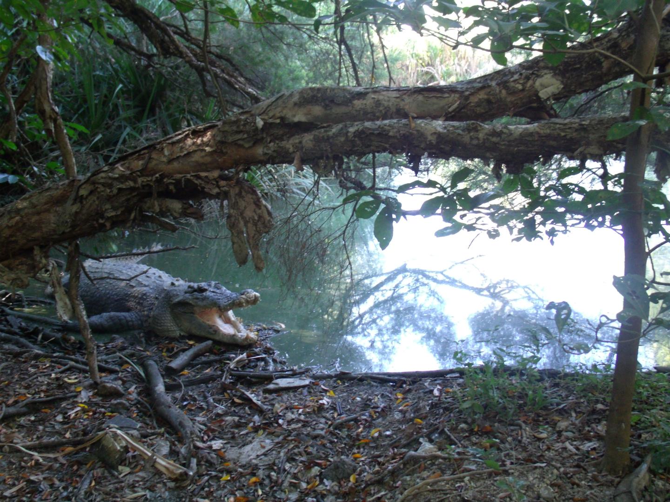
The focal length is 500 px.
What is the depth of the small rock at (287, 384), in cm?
318.8
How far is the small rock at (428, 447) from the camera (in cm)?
207.0
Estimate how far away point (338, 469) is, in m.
2.16
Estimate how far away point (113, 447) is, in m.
2.23
